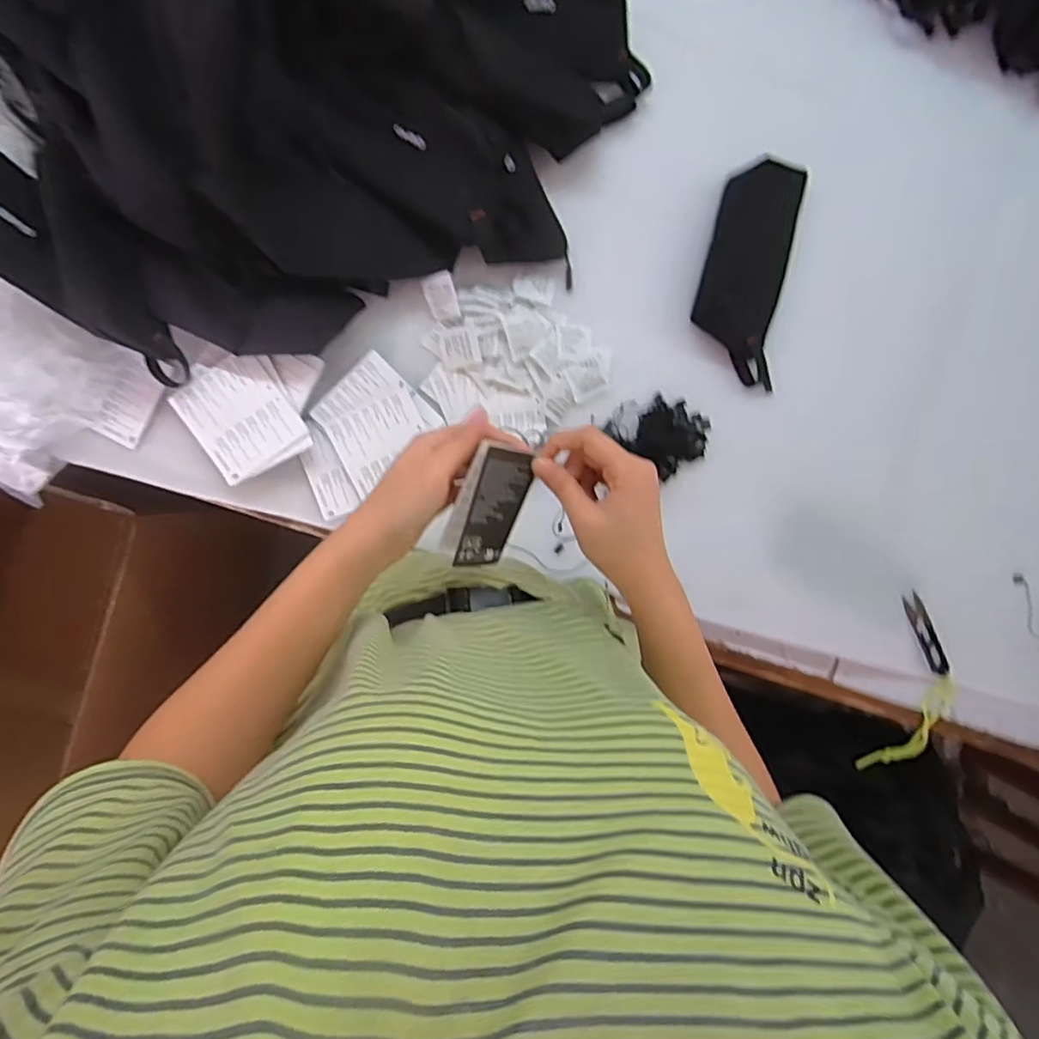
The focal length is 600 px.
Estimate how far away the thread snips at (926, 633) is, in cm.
64.9
